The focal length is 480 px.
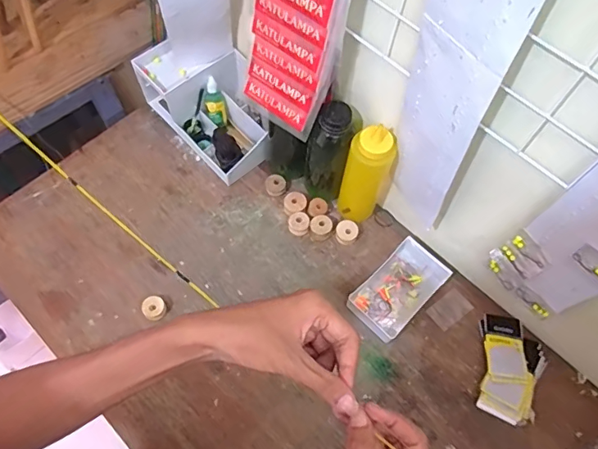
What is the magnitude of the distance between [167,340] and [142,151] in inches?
19.83

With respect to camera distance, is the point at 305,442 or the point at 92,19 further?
the point at 92,19

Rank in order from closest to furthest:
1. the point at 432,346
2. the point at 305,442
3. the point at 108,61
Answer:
the point at 305,442 → the point at 432,346 → the point at 108,61

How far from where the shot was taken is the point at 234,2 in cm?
69.2

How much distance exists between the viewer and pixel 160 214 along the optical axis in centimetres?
74.8

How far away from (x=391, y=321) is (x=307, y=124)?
30.0 cm

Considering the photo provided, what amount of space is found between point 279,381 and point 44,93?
22.10 inches

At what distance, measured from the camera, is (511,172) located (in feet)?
1.691

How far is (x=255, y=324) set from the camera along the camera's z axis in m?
0.358

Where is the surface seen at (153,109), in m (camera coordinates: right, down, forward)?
(-0.253, -0.200, 0.830)

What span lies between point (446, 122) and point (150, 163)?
49.2 centimetres

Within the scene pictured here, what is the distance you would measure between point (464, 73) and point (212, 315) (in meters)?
0.310

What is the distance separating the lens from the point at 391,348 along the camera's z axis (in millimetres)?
673

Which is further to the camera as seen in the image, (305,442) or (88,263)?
(88,263)

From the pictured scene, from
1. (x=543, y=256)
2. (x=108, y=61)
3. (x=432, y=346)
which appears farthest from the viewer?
(x=108, y=61)

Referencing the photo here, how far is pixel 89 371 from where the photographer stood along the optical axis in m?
0.365

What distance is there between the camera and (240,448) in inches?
24.01

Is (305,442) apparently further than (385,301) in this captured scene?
No

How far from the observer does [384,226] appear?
0.752 meters

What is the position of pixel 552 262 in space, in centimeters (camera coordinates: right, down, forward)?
(27.5, 4.1, 51.7)

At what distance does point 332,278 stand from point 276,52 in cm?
33.2

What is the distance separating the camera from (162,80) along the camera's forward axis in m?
0.784

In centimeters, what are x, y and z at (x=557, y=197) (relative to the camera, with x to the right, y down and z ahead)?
(26.1, -2.8, 48.0)
